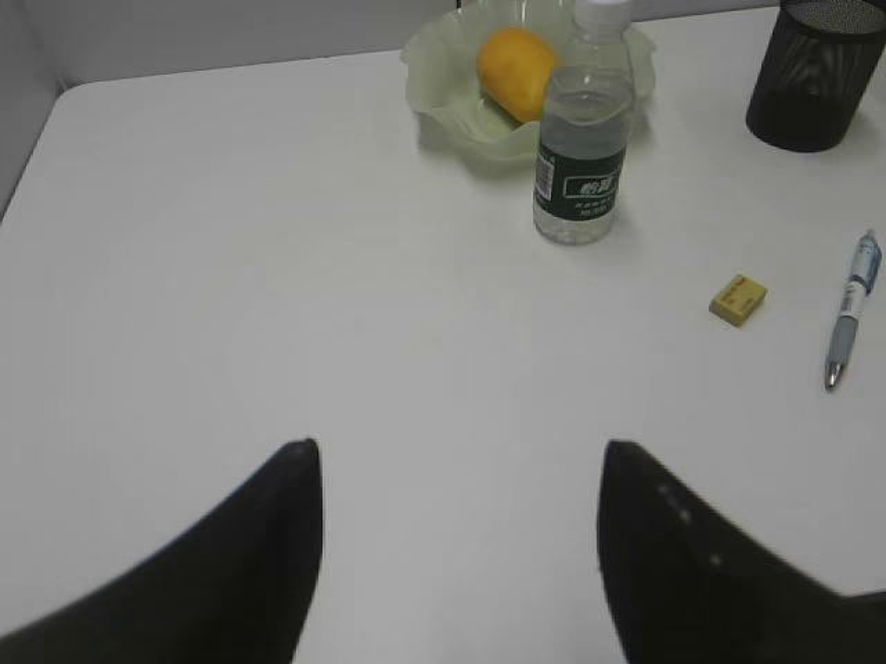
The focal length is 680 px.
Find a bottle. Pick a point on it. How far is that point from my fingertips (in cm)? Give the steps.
Where the fingertips would meet: pixel (458, 509), depth ≈ 12.0 cm
Bottle: pixel (589, 97), depth ≈ 41.4 cm
Forward = object depth − fingertip depth = 41.4 − 12.0 = 29.4 cm
Right of the fingertips ≈ 8.5 cm
Down from the fingertips ≈ -16.3 cm
Straight-line distance = √(forward² + right² + down²) = √(29.4² + 8.5² + (-16.3)²) = 34.7 cm
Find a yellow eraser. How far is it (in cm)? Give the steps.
Pixel: (742, 296)
Edge pixels: (725, 288), (752, 311)
Span in pixels = √((752 − 725)² + (311 − 288)²) = 35 px
Physical span ≈ 2.2 cm
Distance from the camera = focal length × physical span ÷ span in pixels = 680 × 2.2 ÷ 35 = 42.7 cm
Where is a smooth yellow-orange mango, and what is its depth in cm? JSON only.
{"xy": [515, 62], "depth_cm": 56.2}
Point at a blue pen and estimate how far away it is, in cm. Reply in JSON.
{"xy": [865, 262], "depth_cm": 45.9}
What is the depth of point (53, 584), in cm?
35.4
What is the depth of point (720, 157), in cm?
55.3
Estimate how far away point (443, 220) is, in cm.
52.1
